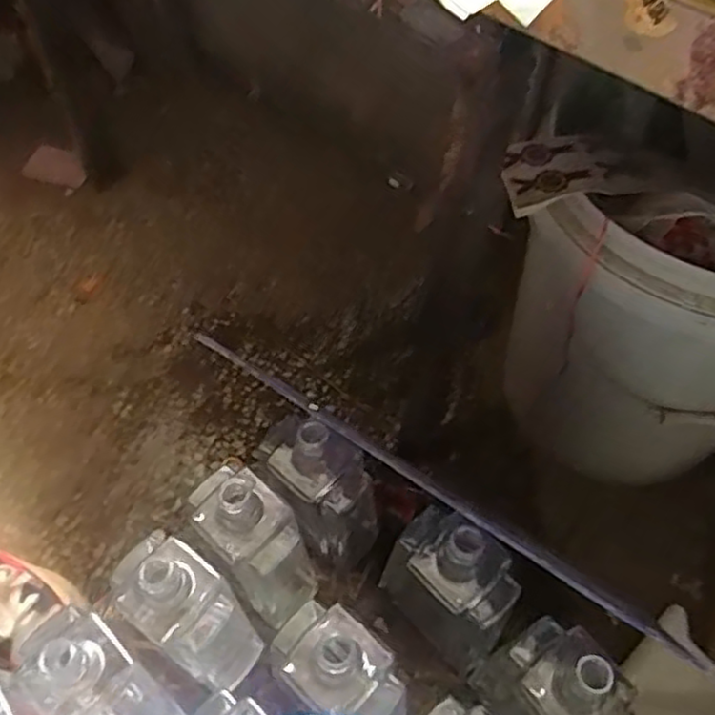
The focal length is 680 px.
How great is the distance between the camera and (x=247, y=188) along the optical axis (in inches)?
46.70

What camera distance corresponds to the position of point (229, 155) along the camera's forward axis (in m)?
1.189

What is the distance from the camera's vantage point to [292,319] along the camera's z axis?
96.3 cm

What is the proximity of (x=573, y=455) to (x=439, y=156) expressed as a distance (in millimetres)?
474

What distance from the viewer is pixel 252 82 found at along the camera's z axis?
1.109m

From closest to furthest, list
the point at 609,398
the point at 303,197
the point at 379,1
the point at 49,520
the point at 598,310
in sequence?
the point at 379,1
the point at 598,310
the point at 609,398
the point at 49,520
the point at 303,197

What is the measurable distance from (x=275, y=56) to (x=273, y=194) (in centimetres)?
22.9

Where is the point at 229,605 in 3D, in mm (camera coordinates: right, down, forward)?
(-93, 180, 493)

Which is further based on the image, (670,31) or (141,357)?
(141,357)

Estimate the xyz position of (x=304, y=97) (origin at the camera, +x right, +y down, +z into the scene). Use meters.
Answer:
(-0.084, -0.413, 1.079)

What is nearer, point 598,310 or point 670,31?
point 670,31

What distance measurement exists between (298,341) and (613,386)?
0.453 m

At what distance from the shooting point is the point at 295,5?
0.968 metres

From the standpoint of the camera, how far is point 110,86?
121.3 cm

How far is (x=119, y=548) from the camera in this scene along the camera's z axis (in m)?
0.776

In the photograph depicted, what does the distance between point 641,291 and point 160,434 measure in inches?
23.26

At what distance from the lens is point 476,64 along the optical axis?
41.3 cm

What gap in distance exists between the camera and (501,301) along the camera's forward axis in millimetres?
1074

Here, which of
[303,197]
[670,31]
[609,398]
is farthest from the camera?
[303,197]

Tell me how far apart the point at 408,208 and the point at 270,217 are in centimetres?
27.3

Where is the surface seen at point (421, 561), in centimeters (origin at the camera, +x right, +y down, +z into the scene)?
(4.8, 15.3, 51.1)

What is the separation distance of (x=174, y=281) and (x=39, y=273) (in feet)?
0.651

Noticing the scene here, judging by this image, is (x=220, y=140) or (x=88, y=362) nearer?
(x=88, y=362)
